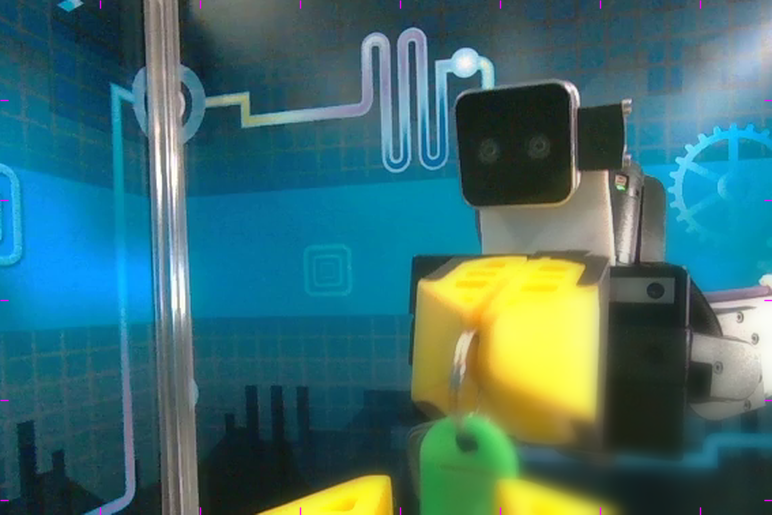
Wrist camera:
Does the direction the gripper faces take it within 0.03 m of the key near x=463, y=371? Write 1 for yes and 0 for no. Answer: 1
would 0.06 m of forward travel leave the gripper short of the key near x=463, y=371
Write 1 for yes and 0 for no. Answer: 0
